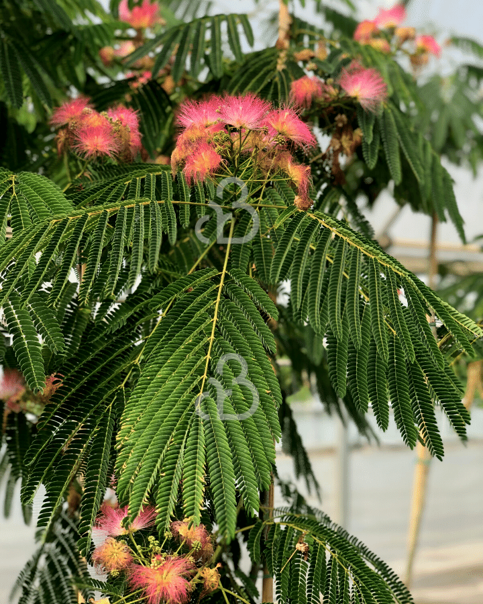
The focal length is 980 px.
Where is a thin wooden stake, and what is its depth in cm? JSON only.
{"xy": [419, 447], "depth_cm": 142.5}
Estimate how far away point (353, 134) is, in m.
0.777
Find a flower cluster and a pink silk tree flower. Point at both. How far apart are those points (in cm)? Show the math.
Flower cluster: at (241, 139), depth ≈ 60.5 cm
Pink silk tree flower: at (117, 517), depth ≈ 63.0 cm
Offset in the image plane ≈ 25.2 cm
Depth offset = 63.0 − 60.5 = 2.5 cm
Total distance = √(offset in the image plane² + depth offset²) = √(25.2² + 2.5²) = 25.3 cm
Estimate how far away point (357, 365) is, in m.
0.622
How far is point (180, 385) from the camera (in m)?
0.545
